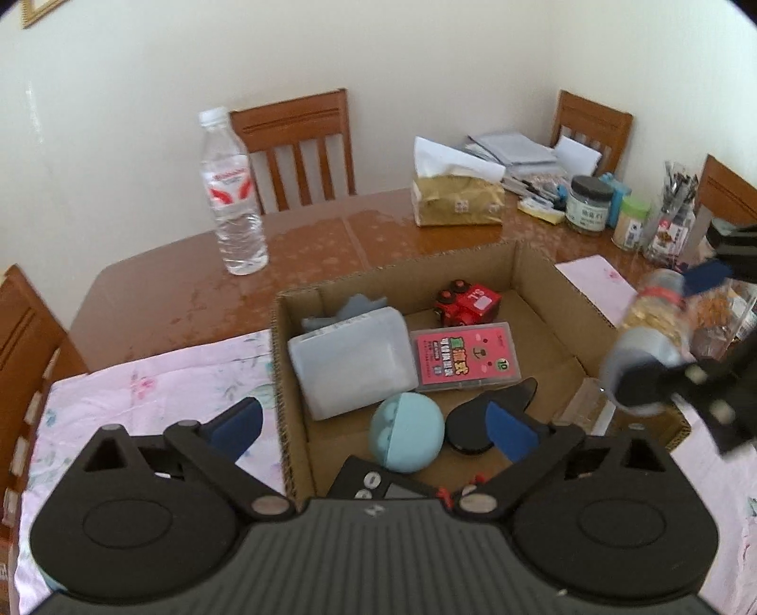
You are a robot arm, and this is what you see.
Is the light-blue round case at pixel [407, 433] small enough across to fit a 8cm opening? Return JSON.
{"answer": true}

distance the gold tissue box at pixel [457, 201] and the pink card case at pixel [466, 355]
Give it in centimeters. Return JSON.
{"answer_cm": 27.3}

I need to know which is nearer the camera, the black case at pixel [469, 428] or the pink card case at pixel [466, 355]. Return JSON.
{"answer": "black case"}

between the red toy and the light-blue round case at pixel [407, 433] which is further from camera
Return JSON.
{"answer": "red toy"}

what is distance of the open cardboard box at pixel [280, 360] to the camera
Give it in centimeters. Return JSON.
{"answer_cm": 23.9}

